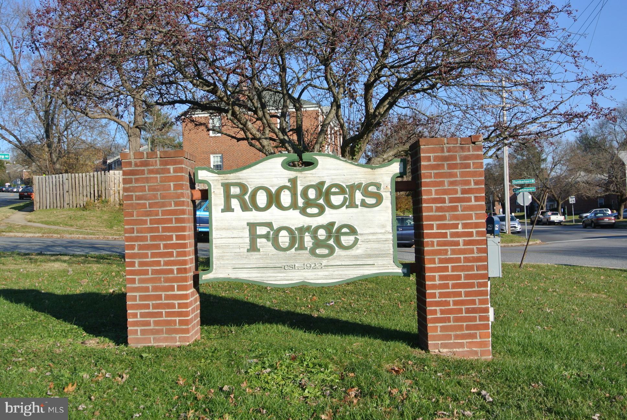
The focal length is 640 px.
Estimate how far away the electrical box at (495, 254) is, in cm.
548.0
